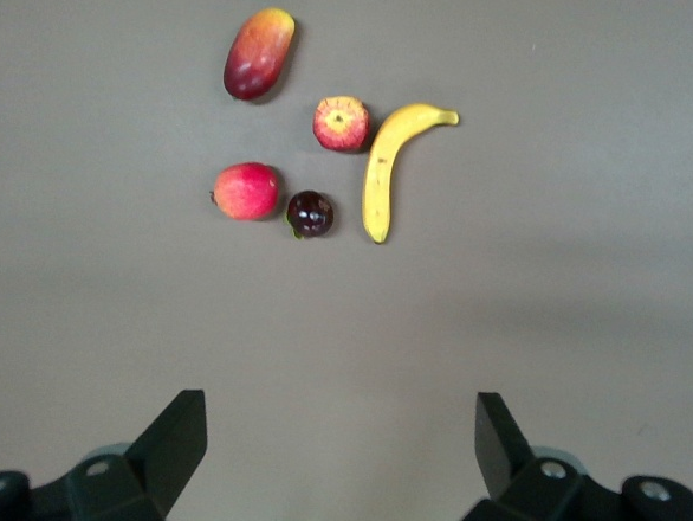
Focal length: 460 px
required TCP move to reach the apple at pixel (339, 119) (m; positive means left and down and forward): 0.03, -0.17, 0.40
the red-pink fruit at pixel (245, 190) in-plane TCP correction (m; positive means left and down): 0.14, -0.09
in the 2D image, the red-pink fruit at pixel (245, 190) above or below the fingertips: above
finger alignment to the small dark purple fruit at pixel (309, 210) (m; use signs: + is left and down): 0.07, -0.07
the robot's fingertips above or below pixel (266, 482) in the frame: above
